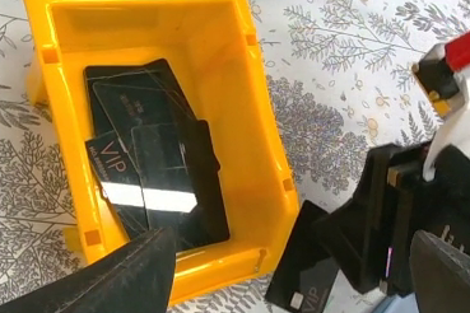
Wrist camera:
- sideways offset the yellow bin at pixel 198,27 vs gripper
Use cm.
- left: 6 cm
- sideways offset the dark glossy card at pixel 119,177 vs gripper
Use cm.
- left: 11 cm
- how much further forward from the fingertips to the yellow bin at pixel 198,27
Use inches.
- around 8 in
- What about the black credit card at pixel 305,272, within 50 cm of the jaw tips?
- yes
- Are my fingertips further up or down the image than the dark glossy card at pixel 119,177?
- down
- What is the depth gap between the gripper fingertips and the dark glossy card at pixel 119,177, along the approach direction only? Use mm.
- around 121 mm
